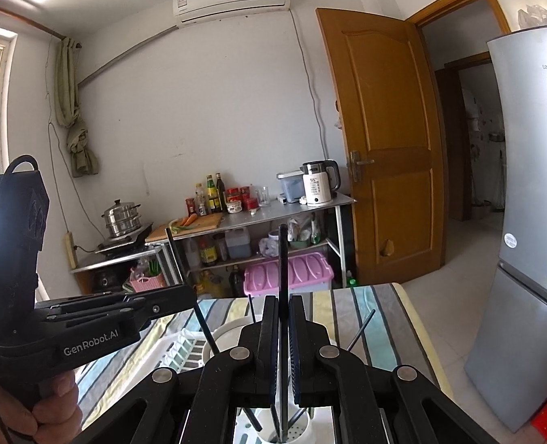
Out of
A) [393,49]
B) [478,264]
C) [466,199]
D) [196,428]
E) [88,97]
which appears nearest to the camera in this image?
[196,428]

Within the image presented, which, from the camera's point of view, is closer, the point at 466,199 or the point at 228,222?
the point at 228,222

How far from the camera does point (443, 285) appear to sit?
148.5cm

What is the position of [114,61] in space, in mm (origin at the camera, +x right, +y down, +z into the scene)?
(-1225, -1266, 1332)

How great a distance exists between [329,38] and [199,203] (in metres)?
1.38

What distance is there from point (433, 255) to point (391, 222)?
53.4cm

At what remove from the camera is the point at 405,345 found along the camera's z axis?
1.199ft

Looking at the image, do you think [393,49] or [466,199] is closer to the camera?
[393,49]

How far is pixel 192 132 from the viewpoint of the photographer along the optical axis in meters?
1.59

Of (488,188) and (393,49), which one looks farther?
(488,188)

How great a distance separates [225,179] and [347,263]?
100.0 cm

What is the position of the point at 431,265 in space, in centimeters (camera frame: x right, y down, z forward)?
(123.5, 31.8, 165.1)

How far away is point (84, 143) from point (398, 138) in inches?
86.03

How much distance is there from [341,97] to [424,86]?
0.67m

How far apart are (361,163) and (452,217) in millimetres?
2081

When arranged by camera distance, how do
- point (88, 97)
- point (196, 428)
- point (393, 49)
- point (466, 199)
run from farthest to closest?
point (466, 199) > point (88, 97) > point (393, 49) > point (196, 428)

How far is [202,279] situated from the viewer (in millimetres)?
1680

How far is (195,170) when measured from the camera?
64.98 inches

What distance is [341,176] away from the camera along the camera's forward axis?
1.57 m

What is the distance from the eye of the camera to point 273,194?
5.676ft

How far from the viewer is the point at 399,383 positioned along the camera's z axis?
56mm

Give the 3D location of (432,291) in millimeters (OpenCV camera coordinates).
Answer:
(1128, 471, 1459)

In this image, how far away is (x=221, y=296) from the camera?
67.48 inches
